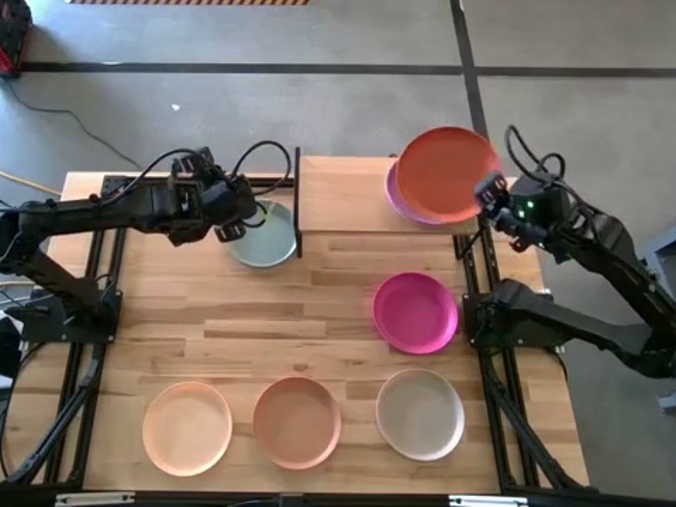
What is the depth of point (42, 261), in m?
0.763
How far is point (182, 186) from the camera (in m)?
0.705
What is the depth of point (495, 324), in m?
0.943
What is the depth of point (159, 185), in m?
0.678
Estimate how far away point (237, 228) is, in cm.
84.3
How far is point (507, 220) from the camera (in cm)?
77.7
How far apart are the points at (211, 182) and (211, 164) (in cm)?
3.9
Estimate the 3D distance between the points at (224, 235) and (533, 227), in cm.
53.2
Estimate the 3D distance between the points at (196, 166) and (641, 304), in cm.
73.9
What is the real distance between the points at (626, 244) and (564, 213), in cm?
9.6
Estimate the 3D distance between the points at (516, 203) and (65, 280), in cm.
82.5
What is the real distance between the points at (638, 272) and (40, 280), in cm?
96.2
